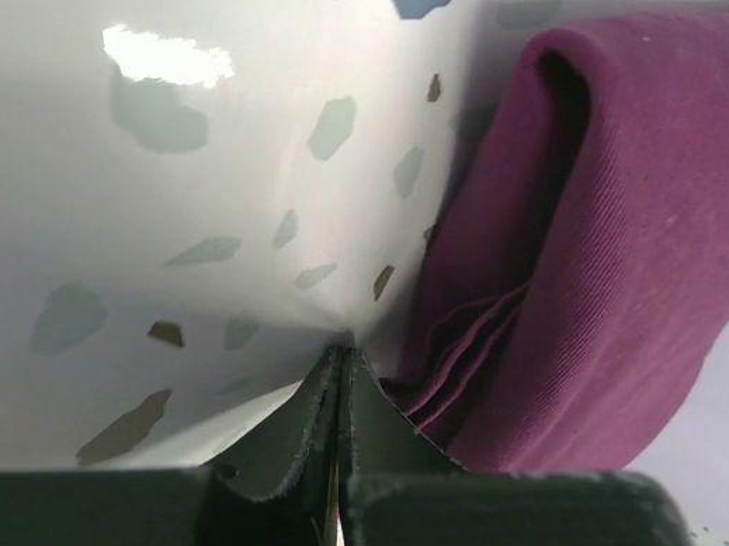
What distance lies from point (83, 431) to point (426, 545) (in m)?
0.094

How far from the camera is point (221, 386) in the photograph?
0.125m

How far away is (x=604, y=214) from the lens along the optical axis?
9.4cm

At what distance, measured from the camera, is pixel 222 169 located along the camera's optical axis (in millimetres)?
85

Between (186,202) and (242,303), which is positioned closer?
(186,202)

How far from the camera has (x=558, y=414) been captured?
0.119m

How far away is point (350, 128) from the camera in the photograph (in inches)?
3.82

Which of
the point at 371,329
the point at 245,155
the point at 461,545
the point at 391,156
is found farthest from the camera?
the point at 371,329

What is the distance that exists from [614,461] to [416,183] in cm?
16.2

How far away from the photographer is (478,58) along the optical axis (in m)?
0.107

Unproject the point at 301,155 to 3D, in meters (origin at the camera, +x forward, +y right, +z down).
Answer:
(0.094, -0.011, -0.020)

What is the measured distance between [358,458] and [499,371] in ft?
0.185

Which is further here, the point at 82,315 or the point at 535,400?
the point at 535,400

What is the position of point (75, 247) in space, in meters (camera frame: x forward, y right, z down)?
(0.078, -0.041, -0.004)

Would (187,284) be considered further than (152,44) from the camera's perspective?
Yes

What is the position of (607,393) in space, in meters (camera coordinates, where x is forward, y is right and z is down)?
(0.144, 0.064, 0.032)

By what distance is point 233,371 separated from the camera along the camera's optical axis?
125 mm

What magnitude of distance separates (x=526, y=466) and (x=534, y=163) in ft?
0.258

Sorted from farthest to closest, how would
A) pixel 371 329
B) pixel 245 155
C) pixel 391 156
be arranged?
pixel 371 329 > pixel 391 156 > pixel 245 155

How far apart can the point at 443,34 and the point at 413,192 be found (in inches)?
1.44

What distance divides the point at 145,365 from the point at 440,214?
7.6 cm

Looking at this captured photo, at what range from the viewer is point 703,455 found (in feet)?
2.614

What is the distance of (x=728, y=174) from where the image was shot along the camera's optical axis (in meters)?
0.115
